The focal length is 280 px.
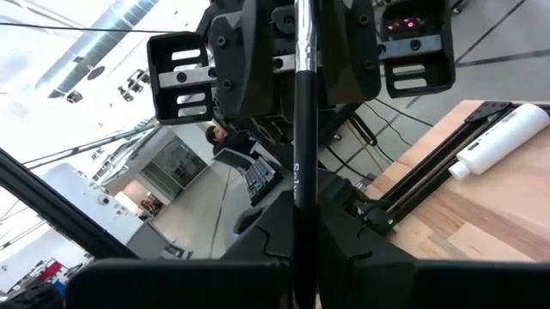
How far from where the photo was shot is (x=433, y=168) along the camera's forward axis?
579mm

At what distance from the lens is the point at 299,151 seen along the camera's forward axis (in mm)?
91

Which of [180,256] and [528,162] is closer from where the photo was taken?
[528,162]

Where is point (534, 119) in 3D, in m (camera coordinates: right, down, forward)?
(0.423, -0.059, 0.450)

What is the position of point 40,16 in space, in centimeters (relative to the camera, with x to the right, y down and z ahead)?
(-244.1, -145.2, 289.0)

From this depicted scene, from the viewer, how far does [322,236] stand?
0.259ft

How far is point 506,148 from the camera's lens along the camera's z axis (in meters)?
0.463

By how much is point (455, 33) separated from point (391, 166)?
3560 mm

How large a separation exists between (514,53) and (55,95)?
453.6 cm

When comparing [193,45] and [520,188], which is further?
[520,188]

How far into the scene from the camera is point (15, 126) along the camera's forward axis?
121.06 inches

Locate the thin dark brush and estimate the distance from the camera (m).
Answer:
(306, 129), 0.090 m

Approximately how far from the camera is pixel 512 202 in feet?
1.340

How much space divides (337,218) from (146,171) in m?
4.924

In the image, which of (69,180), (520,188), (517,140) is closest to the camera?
(520,188)

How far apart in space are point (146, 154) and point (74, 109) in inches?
46.43

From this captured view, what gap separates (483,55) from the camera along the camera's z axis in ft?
8.331

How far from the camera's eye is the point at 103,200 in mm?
3732
